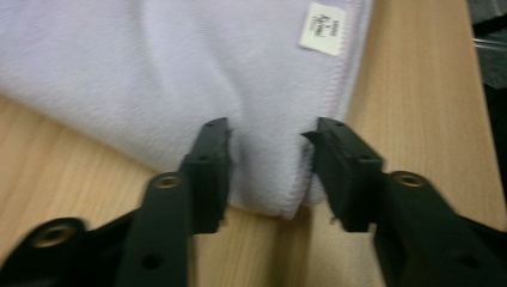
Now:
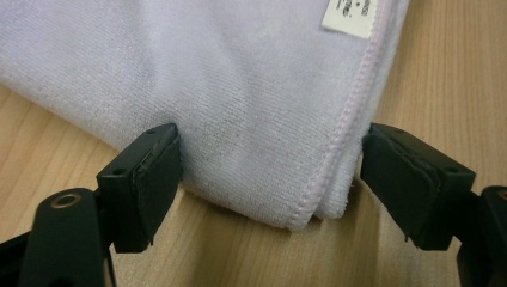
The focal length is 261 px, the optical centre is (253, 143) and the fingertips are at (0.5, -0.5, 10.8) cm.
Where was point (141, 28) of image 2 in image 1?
[145, 49]
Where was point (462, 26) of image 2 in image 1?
[415, 36]
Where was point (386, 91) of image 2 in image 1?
[354, 96]
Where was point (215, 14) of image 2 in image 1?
[209, 40]
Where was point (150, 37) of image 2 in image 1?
[153, 57]
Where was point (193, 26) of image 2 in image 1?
[190, 49]
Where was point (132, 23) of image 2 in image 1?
[137, 45]
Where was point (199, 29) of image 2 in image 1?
[196, 52]
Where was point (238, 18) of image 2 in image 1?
[229, 42]
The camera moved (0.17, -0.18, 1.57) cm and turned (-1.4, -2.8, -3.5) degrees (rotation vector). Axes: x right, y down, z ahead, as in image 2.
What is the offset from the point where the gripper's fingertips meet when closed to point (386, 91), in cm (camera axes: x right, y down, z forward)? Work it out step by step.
In image 1: (354, 96)
Lens distortion: small, but the shift is too small to rely on once the turn is undone
Depth ~ 12.3 cm
Right of the camera = (x - centre x) * depth / focal length = (386 - 253) * 12.3 / 261 = 6.3 cm
Down from the camera = (y - centre y) * depth / focal length = (91 - 143) * 12.3 / 261 = -2.5 cm
From the fingertips = (right, down, depth) - fingertips = (6.3, -2.5, 12.3) - (0.5, -0.5, 10.8) = (5.8, -2.0, 1.5) cm
Between the fingers? no
